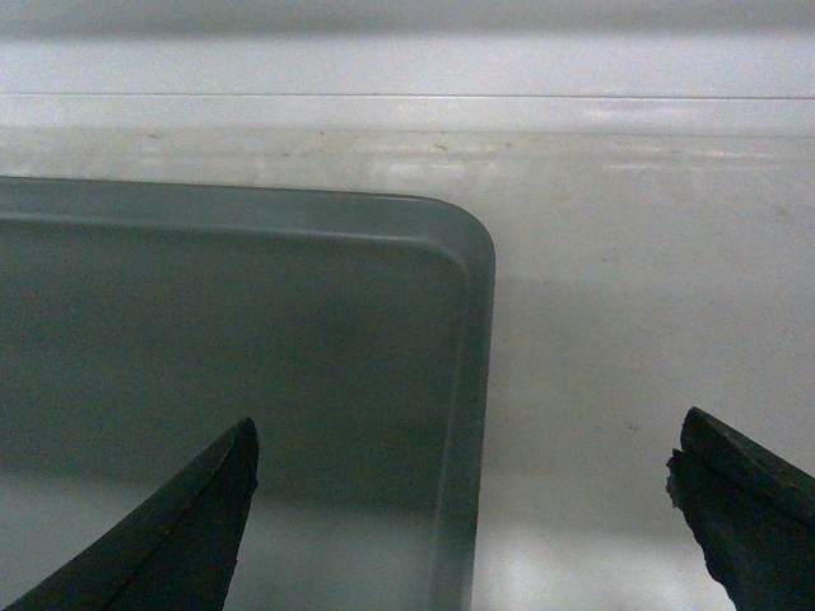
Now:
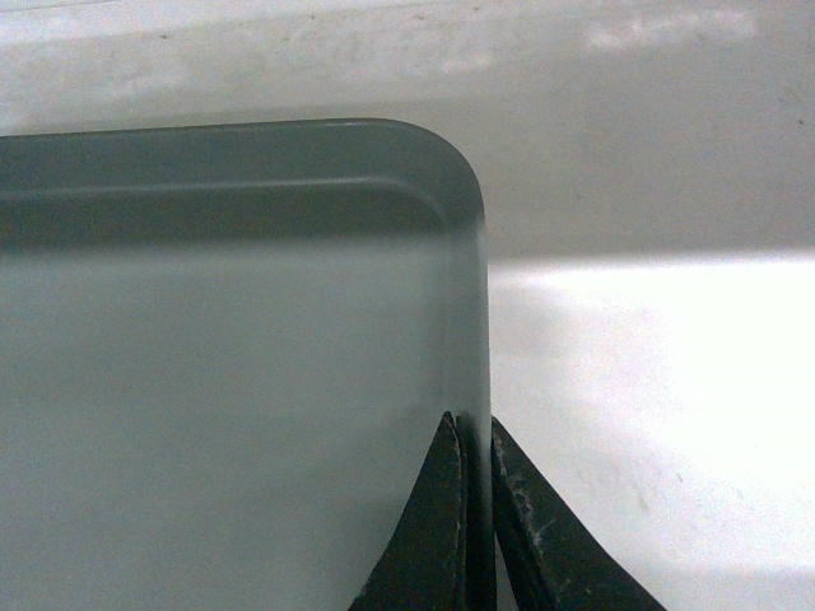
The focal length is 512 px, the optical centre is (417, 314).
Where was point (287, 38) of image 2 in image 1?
[288, 144]
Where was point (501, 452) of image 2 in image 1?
on the gripper
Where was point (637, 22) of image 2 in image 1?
[689, 168]
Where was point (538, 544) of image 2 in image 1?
on the gripper
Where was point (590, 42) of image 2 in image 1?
[633, 185]
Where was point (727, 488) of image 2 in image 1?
out of view
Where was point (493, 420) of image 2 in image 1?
on the gripper
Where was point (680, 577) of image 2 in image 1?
out of view
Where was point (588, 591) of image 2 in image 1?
on the gripper
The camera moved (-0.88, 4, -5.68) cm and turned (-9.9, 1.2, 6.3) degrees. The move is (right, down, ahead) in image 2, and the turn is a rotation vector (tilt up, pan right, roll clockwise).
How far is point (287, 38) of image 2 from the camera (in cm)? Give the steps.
Same point in image 1: (288, 144)
Lens distortion: small
Without the rotation = (288, 144) rotated by (9.9, -1.2, -6.3) degrees = (242, 55)
Disparity in x = 242 - 287 = -45 px
Pixels from centre = 242 - 417 = -175 px
Depth = (focal length · move right - pixels from centre · move ahead) / disparity = (512 · (-0.88) - (-175) · (-5.68)) / (-45) = (-450.56 - 994) / (-45) = -1444.56 / (-45) = 32.1 cm
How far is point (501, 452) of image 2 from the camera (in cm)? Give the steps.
Same point in image 1: it moves with the camera, so can't triangulate
Depth by eye ≈ 8.6 cm
